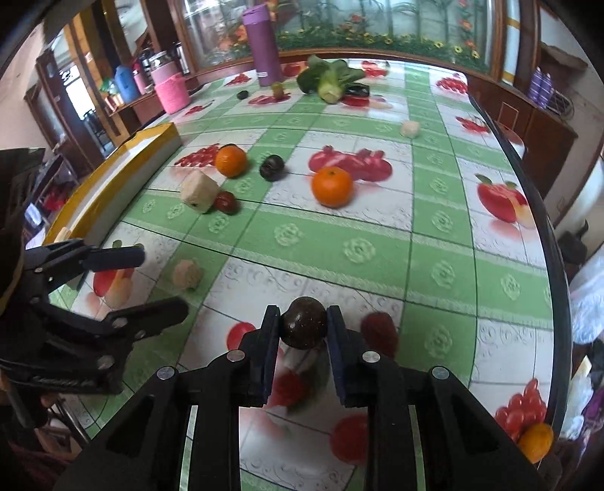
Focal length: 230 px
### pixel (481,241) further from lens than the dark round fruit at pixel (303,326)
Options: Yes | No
Yes

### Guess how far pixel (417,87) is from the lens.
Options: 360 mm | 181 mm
360 mm

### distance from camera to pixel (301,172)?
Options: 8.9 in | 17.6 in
8.9 in

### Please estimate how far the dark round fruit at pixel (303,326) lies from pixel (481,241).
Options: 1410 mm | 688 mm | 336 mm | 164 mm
164 mm

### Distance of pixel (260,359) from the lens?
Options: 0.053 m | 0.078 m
0.078 m

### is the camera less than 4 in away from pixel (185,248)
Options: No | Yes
No

